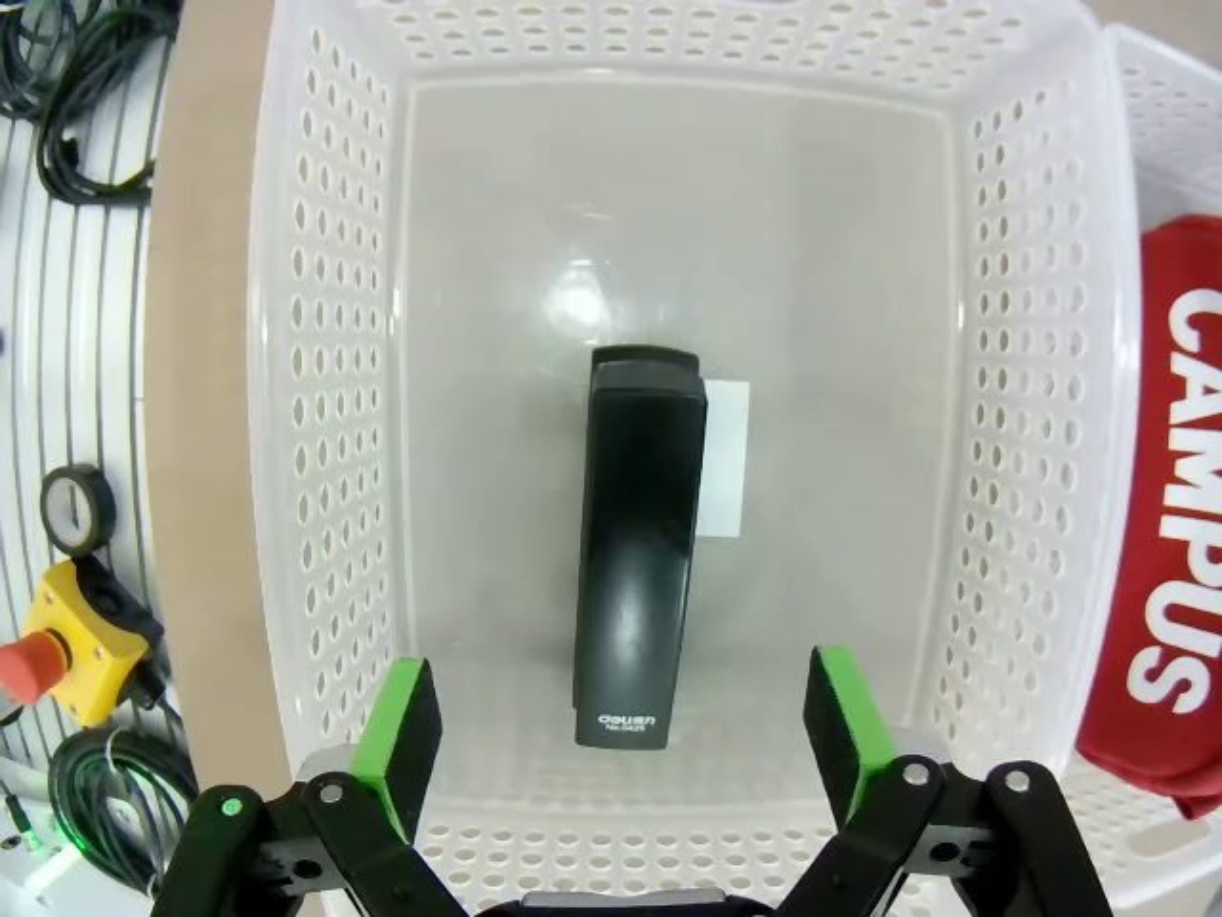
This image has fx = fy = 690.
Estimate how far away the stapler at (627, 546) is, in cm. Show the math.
True size ≈ 2.8 cm
Edges: (581, 544), (691, 551)
Apparent size = √((691 − 581)² + (551 − 544)²) = 110 px
Distance from the camera = focal length × true size ÷ apparent size = 690 × 2.8 ÷ 110 = 17.6 cm
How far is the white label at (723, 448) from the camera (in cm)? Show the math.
True size ≈ 5.0 cm
Edges: (718, 537), (728, 380)
Apparent size = √((728 − 718)² + (537 − 380)²) = 157 px
Distance from the camera = focal length × true size ÷ apparent size = 690 × 5.0 ÷ 157 = 22.0 cm
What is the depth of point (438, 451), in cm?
22.0
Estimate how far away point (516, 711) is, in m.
0.234
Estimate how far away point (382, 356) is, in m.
0.208
